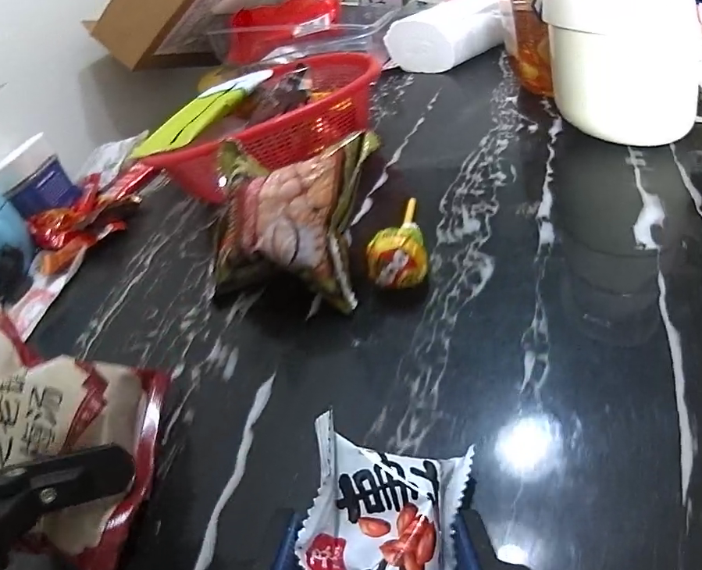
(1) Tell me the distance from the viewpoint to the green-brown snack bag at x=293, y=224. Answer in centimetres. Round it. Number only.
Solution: 20
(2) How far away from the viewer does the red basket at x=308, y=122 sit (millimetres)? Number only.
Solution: 270
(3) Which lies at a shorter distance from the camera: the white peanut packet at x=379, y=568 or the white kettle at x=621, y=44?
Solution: white peanut packet
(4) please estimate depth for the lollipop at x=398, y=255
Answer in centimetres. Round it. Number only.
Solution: 19
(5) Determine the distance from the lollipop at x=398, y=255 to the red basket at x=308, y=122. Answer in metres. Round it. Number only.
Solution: 0.12
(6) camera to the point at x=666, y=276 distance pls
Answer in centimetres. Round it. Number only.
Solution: 17
